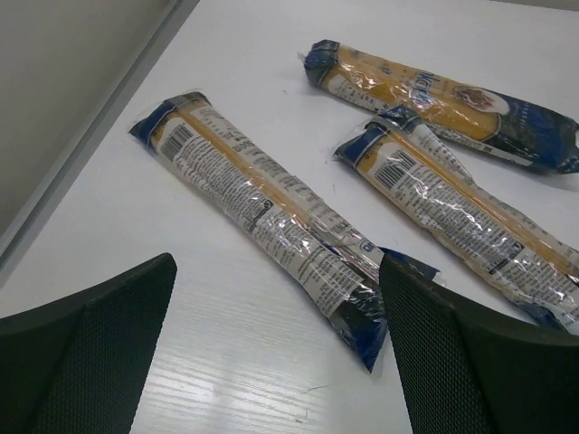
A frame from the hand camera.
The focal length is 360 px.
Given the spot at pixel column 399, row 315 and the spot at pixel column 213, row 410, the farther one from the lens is the spot at pixel column 213, row 410.
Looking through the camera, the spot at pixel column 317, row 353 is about nine inches away.
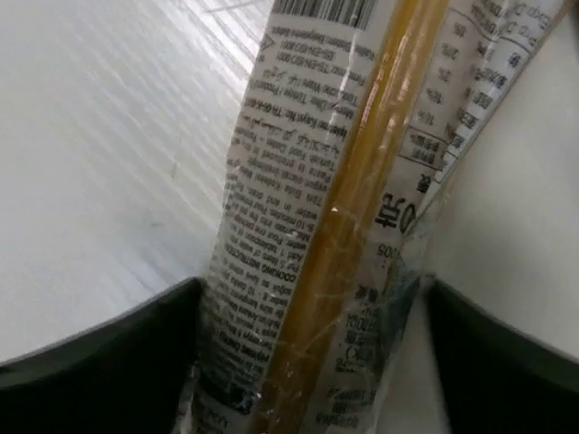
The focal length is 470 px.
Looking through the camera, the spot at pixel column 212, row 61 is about six inches away.
